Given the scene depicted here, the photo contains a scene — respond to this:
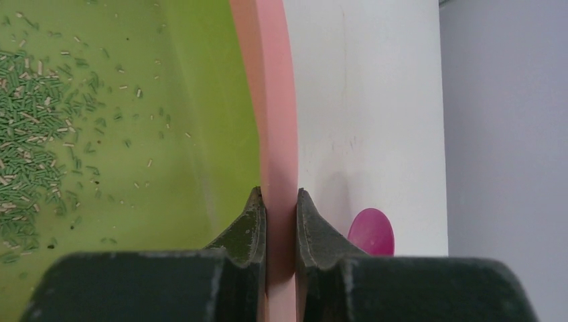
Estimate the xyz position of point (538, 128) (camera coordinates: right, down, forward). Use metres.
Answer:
(0.365, -0.047, 0.414)

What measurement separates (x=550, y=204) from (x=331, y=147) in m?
0.338

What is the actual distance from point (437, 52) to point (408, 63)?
0.091 metres

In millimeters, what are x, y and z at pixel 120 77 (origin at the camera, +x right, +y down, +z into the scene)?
(-129, -65, 223)

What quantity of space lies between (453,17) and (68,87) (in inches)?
22.60

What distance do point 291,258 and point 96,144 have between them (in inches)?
8.15

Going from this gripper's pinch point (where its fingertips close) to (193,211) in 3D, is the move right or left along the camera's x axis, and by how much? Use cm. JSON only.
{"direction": "left", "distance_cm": 7.9}

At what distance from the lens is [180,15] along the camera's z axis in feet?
0.820

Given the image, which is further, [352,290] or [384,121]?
[384,121]

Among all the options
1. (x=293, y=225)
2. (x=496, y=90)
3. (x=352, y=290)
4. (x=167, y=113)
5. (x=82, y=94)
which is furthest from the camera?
(x=496, y=90)

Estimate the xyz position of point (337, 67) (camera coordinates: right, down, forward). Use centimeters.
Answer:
(6.2, -11.4, 35.0)

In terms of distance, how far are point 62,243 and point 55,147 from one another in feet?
0.221

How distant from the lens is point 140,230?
0.745 feet

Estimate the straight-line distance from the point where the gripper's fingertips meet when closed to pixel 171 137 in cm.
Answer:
13.8

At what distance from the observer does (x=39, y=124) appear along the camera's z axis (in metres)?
0.195

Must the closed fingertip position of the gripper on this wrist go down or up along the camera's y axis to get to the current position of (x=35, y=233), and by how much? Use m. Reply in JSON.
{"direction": "down", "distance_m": 0.032}

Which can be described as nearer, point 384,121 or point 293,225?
point 293,225

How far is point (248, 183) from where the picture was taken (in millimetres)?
280

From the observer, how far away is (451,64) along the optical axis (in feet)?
1.663

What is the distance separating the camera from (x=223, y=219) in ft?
0.869

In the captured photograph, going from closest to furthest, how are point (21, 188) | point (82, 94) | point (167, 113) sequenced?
point (21, 188) < point (82, 94) < point (167, 113)

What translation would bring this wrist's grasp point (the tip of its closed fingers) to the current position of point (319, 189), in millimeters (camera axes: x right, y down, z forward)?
(39, 15, 179)

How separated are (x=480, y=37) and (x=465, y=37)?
2.5 cm

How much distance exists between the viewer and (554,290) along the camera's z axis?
40.8cm

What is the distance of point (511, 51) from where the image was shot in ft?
1.432

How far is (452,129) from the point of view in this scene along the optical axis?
1.674 ft

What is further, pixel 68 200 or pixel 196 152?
pixel 196 152
